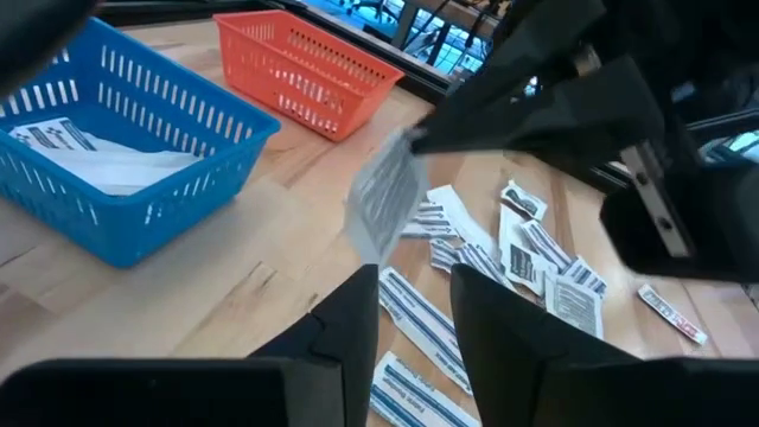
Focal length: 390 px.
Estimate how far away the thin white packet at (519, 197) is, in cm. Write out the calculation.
True span ≈ 4.7 cm
Opposite edges: (505, 188), (544, 214)
Span in the image = √((544 - 505)² + (214 - 188)²) = 47 px
Distance = focal length · true span / span in the image = 390 · 4.7 / 47 = 39.0 cm
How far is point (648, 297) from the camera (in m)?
0.34
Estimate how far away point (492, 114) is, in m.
0.14
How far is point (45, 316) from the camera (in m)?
0.16
